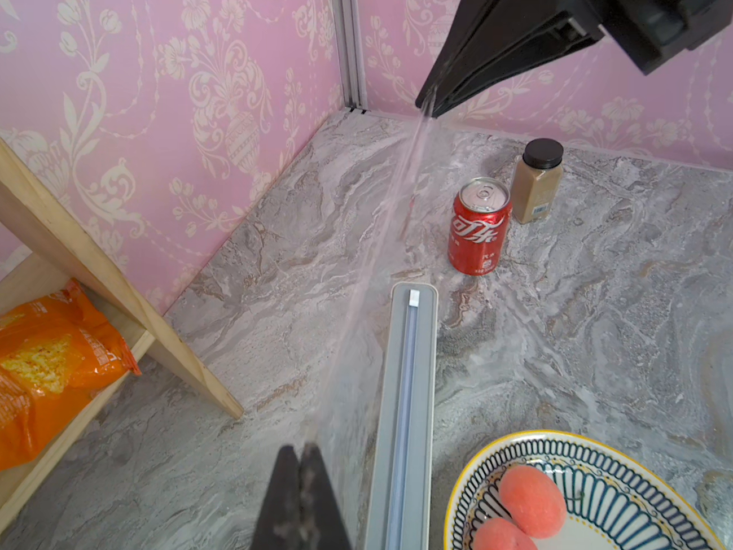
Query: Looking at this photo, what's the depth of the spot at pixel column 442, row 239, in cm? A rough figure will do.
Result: That's 59 cm.
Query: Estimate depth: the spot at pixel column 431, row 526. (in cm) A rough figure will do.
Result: Its depth is about 40 cm.
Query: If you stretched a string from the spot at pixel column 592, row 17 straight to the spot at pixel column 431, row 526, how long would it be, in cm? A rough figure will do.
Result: Approximately 40 cm.
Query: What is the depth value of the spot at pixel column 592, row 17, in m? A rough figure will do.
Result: Somewhere near 0.16 m.
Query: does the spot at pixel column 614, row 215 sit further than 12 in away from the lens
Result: Yep
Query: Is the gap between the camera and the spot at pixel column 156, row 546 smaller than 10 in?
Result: Nope
